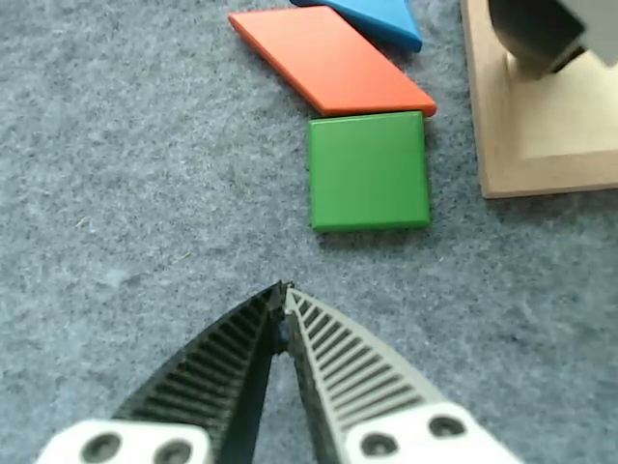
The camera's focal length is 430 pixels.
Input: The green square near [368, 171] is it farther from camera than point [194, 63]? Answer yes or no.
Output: no
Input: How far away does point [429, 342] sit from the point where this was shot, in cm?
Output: That's 13.1 centimeters.
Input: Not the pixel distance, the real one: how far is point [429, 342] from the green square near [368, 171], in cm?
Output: Roughly 5.4 centimeters.
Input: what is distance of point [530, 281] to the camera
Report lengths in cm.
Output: It's 12.8 centimeters away.
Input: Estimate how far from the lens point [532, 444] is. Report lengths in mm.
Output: Approximately 122 millimeters.
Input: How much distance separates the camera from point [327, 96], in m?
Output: Looks like 0.136 meters.
